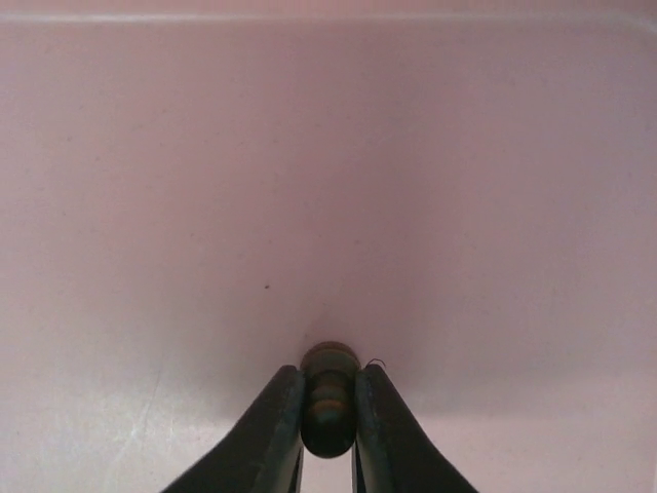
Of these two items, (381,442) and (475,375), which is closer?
(381,442)

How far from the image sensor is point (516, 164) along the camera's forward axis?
0.094 m

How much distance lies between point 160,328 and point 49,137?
5.0 centimetres

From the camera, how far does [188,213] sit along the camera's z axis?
0.093 metres

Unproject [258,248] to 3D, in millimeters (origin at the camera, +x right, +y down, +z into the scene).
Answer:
(-17, 1, 95)

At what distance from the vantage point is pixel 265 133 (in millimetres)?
91

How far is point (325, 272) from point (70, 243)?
6.0cm

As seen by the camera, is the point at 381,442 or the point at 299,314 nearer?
the point at 381,442

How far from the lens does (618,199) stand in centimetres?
9.6

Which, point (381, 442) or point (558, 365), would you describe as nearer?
point (381, 442)

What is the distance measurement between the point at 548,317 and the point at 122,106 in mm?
113

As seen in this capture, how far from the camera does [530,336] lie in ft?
0.330

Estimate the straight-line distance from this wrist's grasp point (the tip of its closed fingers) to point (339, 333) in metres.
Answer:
0.013

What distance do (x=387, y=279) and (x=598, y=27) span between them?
2.93 inches

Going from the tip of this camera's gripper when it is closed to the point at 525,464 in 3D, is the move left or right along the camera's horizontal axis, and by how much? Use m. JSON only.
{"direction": "right", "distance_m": 0.051}

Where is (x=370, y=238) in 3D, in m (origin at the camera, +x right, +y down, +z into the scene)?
(0.010, -0.002, 0.095)

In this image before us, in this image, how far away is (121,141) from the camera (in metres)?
0.090

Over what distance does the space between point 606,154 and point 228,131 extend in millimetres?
89

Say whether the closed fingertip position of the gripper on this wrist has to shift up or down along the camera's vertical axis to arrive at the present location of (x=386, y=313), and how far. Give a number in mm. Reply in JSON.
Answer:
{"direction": "up", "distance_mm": 17}

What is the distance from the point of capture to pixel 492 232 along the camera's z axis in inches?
3.78

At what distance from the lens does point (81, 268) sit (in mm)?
94

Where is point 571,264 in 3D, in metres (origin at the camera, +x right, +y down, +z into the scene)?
(0.059, 0.005, 0.098)

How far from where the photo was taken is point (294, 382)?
0.077 m

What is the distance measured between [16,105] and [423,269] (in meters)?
0.099

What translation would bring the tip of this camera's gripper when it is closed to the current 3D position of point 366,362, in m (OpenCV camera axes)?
(0.008, -0.005, 0.005)
